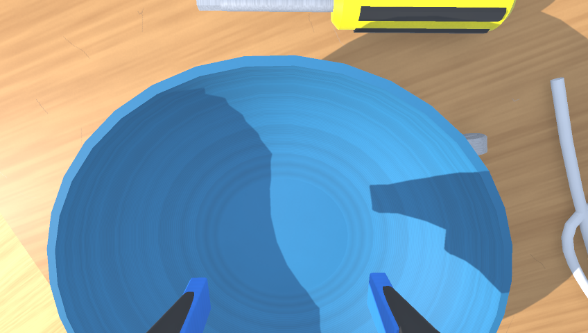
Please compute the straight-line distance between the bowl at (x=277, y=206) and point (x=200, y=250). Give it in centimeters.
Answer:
5.1 centimeters.
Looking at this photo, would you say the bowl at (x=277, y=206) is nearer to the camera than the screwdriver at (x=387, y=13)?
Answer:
Nope.
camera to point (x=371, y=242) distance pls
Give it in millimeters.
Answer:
142 millimeters.
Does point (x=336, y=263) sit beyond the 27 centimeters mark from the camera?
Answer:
Nope.
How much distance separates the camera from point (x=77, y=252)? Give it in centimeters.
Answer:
10.4 centimeters.
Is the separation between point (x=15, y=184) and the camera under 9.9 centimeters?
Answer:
Nope.
